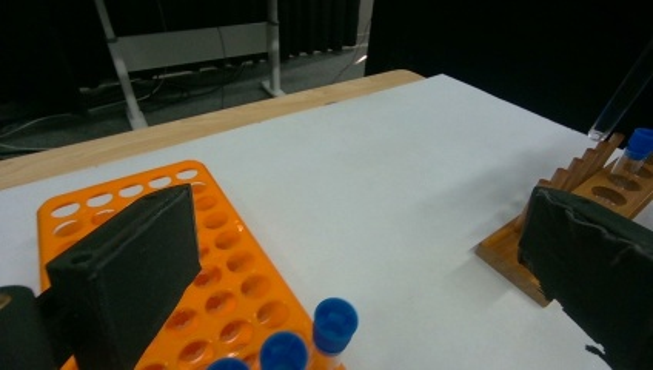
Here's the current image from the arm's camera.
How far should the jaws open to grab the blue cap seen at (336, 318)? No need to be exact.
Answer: 15 millimetres
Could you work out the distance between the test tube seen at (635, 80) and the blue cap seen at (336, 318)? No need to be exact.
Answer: 281 millimetres
